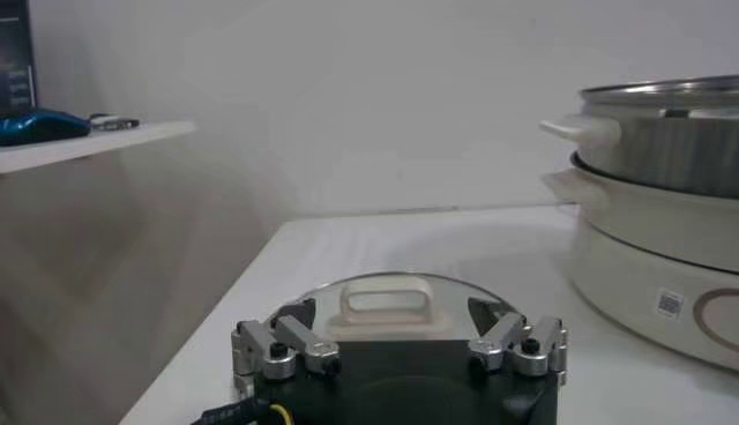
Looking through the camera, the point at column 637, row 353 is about 33.4 cm away.
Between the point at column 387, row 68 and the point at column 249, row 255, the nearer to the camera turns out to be the point at column 387, row 68.
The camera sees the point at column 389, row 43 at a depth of 66.4 cm.
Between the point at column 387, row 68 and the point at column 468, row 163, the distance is 23.1 cm.
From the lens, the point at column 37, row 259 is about 87.7 cm away.
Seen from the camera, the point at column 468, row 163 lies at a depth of 72.8 cm.
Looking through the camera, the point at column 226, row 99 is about 72.0 cm away.
